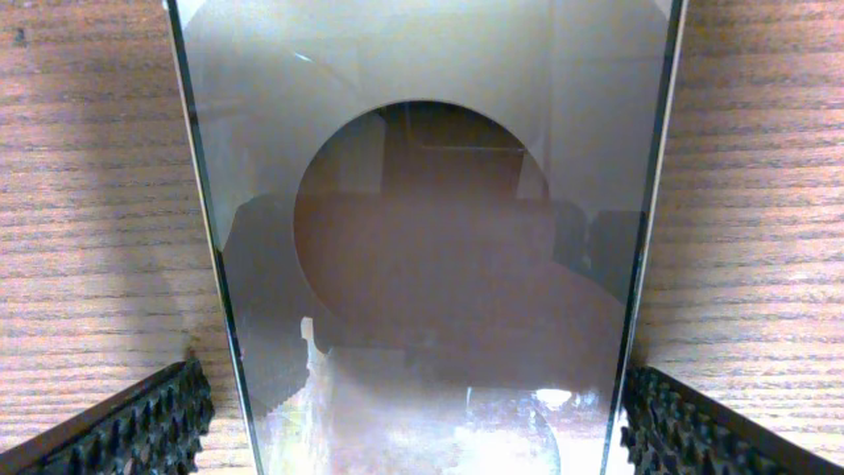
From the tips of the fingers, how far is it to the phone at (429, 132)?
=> ~5.6 cm
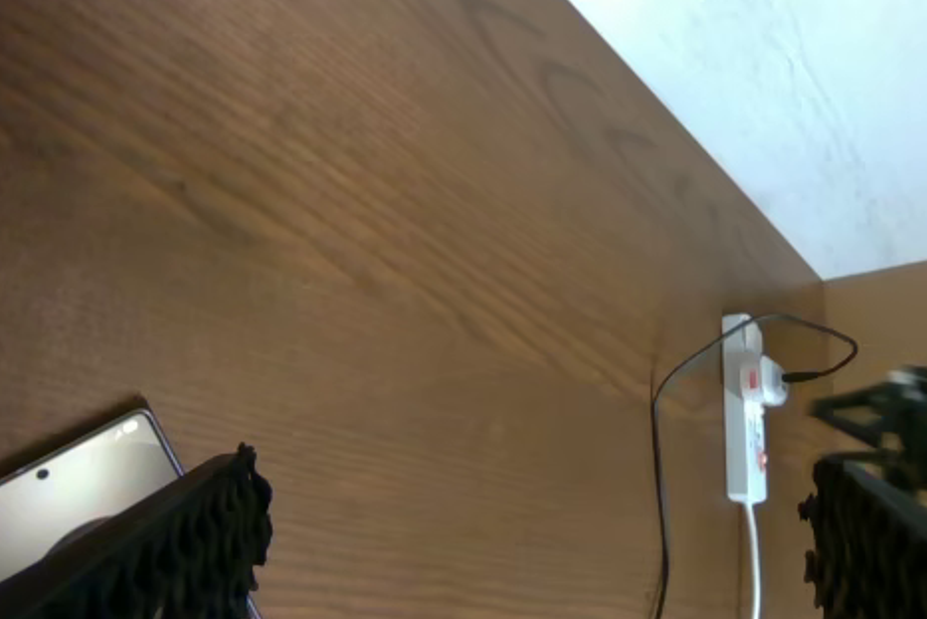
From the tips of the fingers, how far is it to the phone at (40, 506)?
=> ~23.2 cm
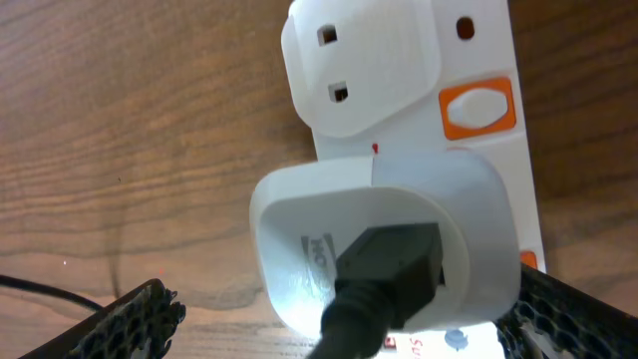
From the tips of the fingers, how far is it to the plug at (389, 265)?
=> ~5.1 cm
